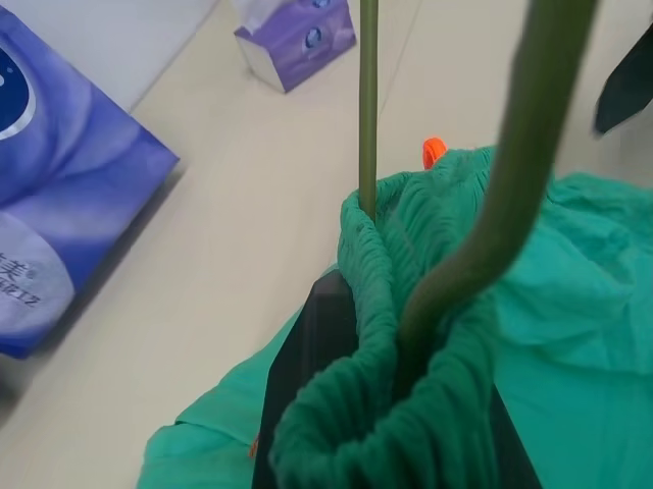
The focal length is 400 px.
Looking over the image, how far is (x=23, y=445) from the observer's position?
0.987 feet

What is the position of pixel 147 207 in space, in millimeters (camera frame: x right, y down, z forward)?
(-188, -41, 422)

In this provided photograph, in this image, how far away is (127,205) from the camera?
373 mm

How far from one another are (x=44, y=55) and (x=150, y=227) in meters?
0.17

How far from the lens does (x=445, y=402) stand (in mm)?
61

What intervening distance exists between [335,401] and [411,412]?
0.49 inches

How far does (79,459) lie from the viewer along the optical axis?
10.99 inches

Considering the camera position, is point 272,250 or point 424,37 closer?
point 272,250

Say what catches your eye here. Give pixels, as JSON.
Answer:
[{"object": "wire hanger", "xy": [367, 102]}]

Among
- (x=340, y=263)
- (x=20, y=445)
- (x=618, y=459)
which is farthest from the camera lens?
(x=20, y=445)

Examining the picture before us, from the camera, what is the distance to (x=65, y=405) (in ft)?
1.02

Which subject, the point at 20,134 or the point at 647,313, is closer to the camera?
the point at 647,313

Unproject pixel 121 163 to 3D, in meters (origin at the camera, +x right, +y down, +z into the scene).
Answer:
(-0.191, -0.078, 0.374)

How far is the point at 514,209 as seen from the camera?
6.4 centimetres

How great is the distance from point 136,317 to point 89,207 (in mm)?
107

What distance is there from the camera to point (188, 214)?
398 mm

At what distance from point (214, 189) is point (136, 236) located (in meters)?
0.09

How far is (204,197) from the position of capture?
40.6 centimetres
